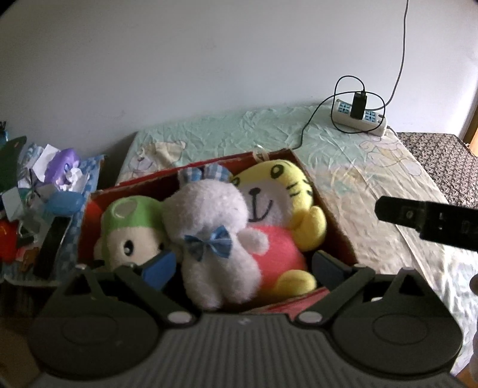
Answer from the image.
The real width of the white plush @ (205, 205) is roughly 0.07 meters.
Measured along its longest side, the white plush @ (205, 205) is about 0.11 meters.
From the viewpoint of this photo, the white plush @ (205, 205) is 0.17 meters away.
distance from the white plush @ (205, 205) to the green plush @ (133, 235) is roughly 0.07 meters
